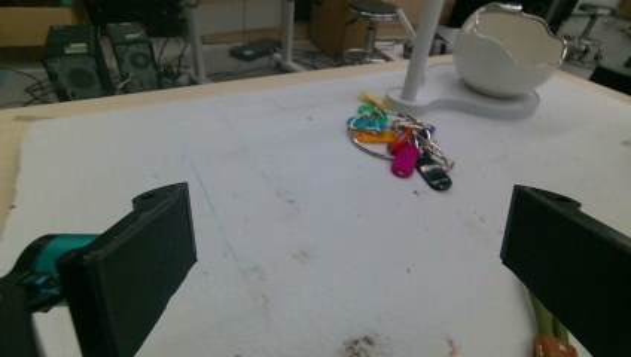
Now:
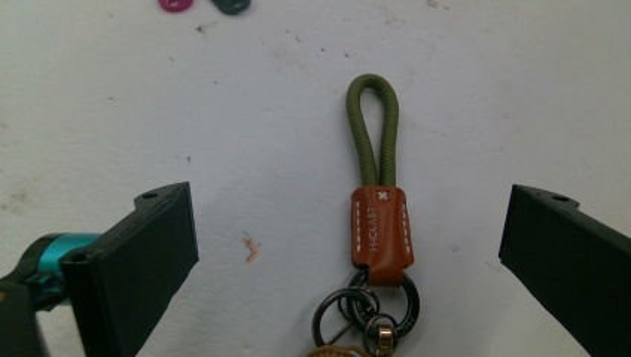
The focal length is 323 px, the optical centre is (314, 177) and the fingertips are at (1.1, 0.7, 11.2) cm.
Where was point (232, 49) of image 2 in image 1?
[438, 212]
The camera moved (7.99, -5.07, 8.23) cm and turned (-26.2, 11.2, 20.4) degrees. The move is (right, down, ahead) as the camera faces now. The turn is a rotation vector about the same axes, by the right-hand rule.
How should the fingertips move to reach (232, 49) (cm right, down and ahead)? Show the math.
Same point in image 1: (438, 212)
Lens distortion: small
Corrected for the turn = (438, 212) rotated by (26.2, -11.2, -20.4) degrees = (355, 27)
Disparity in x = 355 − 232 = 123 px
Pixels from centre = 355 − 314 = 41 px
Depth = (focal length × move right − pixels from centre × move ahead) / disparity = (323 × 7.99 − 41 × 8.23) / 123 = (2580.77 − 337.43) / 123 = 2243.34 / 123 = 18.2 cm
Right of the camera = (x − centre x) × depth / focal length = (232 − 314) × 18.2 / 323 = -4.6 cm
Down from the camera = (y − centre y) × depth / focal length = (49 − 177) × 18.2 / 323 = -7.2 cm
Offset = (right, down, depth) − fingertips = (-4.6, -7.2, 18.2) − (1.1, 0.7, 11.2) = (-5.7, -7.9, 7.0) cm
Between the fingers? no
